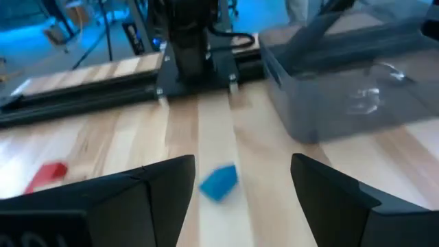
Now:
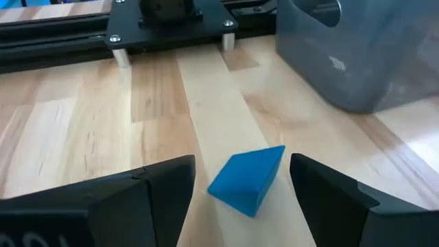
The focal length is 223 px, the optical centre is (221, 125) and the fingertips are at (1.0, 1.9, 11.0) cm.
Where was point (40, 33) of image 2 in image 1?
[117, 86]
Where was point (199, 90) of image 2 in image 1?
[207, 125]
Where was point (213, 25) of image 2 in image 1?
[223, 78]
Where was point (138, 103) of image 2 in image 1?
[170, 133]
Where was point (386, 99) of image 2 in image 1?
[326, 135]
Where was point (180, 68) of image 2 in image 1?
[199, 108]
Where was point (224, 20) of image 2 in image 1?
[230, 74]
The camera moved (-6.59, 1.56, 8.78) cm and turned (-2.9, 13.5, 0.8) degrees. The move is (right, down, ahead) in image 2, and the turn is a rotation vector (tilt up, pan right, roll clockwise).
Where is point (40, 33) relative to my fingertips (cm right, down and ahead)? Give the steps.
Same point in image 1: (117, 86)
Lens distortion: small
Corrected for the turn = (117, 86) rotated by (2.9, -13.5, -0.8) degrees = (41, 69)
Shift in y = 69 − 33 = 36 px
Pixels from centre = 69 − 125 = -56 px
Depth = (focal length × move down − pixels from centre × move ahead) / shift = (223 × 1.56 − (-56) × 8.78) / 36 = (347.88 − (-491.68)) / 36 = 839.56 / 36 = 23.3 cm
Right of the camera ≈ -19.2 cm
Down from the camera ≈ -9.7 cm
From the fingertips = (right, down, depth) − fingertips = (-19.2, -9.7, 23.3) − (1.0, 1.9, 11.0) = (-20.2, -11.6, 12.3) cm
Is that point where the fingertips would close? no
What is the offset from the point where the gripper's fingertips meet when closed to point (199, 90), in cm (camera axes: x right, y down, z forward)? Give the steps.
Same point in image 1: (207, 125)
Lens distortion: small
Corrected for the turn = (207, 125) rotated by (2.9, -13.5, -0.8) degrees = (152, 114)
Shift in x = 152 − 199 = -47 px
Pixels from centre = 152 − 221 = -69 px
Depth = (focal length × move right − pixels from centre × move ahead) / shift = (223 × (-6.59) − (-69) × 8.78) / (-47) = (-1469.57 − (-605.82)) / (-47) = -863.75 / (-47) = 18.4 cm
Right of the camera = (x − centre x) × depth / focal length = (199 − 221) × 18.4 / 223 = -1.8 cm
Down from the camera = (y − centre y) × depth / focal length = (90 − 125) × 18.4 / 223 = -2.9 cm
From the fingertips = (right, down, depth) − fingertips = (-1.8, -2.9, 18.4) − (1.0, 1.9, 11.0) = (-2.8, -4.8, 7.4) cm
Is that point where the fingertips would close? no
